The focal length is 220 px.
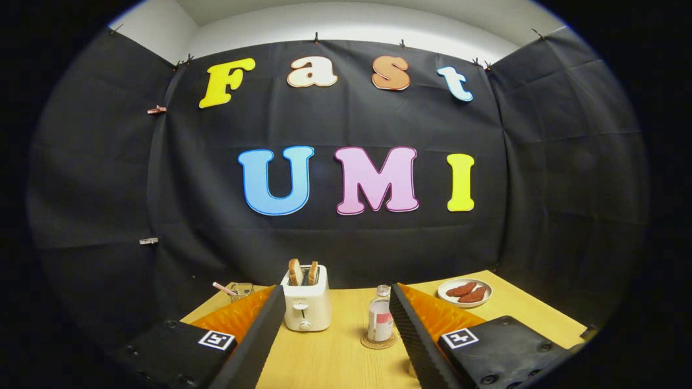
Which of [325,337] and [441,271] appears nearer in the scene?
[325,337]

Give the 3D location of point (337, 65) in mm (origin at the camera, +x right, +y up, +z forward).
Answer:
(-38, 745, 903)

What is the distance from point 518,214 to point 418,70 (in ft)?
3.611

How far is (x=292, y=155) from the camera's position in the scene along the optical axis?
2.797 feet

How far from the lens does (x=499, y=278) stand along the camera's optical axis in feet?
2.242

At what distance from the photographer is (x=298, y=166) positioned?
854mm

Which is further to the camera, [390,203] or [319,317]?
[390,203]

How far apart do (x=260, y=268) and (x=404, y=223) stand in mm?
659

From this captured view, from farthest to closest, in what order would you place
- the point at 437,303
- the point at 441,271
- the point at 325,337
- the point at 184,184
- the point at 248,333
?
1. the point at 441,271
2. the point at 184,184
3. the point at 325,337
4. the point at 437,303
5. the point at 248,333

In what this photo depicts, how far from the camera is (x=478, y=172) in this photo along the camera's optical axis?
0.987 metres

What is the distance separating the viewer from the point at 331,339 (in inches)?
17.28

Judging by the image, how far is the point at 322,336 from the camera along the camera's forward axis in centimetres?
45.6

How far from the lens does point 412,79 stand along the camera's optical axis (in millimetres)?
960

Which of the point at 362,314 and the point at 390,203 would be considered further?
the point at 390,203

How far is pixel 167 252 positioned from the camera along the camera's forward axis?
749 millimetres

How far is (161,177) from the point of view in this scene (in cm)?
75.7

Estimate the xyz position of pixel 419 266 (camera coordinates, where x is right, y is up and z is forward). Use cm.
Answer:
(34.3, -38.0, 91.3)

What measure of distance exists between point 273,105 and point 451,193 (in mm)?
944

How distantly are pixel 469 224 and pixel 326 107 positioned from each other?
37.16 inches

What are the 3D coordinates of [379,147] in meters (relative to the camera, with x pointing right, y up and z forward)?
(0.147, 0.236, 0.908)

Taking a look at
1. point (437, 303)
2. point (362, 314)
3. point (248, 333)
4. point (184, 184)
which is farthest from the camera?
point (184, 184)

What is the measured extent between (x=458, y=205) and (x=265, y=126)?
986mm

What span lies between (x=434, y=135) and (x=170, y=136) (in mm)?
1311
